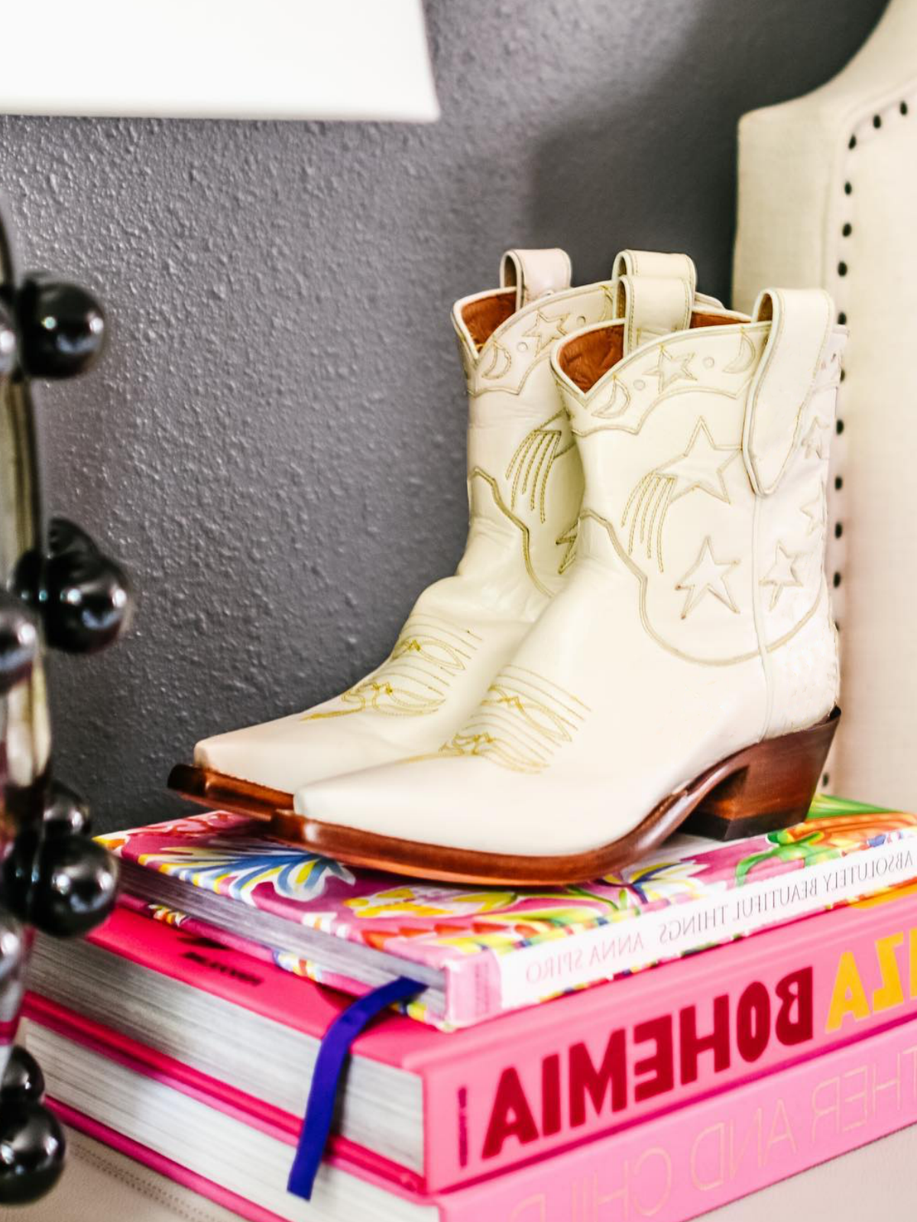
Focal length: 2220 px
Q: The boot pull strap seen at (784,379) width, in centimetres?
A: about 2.6 centimetres
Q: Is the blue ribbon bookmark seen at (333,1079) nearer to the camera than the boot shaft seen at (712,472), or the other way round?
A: the blue ribbon bookmark
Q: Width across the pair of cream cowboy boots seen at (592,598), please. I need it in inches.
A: about 7.6 inches
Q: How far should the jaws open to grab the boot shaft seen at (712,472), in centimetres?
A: about 10.7 centimetres
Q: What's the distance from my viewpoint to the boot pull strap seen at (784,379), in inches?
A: about 39.1 inches
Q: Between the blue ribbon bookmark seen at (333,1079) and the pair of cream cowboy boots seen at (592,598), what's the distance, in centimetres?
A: about 24.8 centimetres
